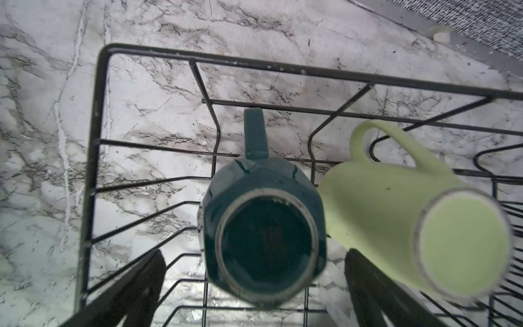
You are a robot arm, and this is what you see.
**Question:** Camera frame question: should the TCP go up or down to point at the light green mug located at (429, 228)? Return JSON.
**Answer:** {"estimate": "up"}

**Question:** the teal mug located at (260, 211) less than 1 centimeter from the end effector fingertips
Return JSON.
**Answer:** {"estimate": false}

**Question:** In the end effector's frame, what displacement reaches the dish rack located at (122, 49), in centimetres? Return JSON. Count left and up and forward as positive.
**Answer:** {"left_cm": 7.0, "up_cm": 9.2, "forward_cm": 5.3}

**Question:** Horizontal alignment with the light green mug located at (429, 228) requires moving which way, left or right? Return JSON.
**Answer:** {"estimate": "right"}

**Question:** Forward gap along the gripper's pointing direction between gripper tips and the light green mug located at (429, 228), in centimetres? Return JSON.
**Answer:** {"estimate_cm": 0.7}

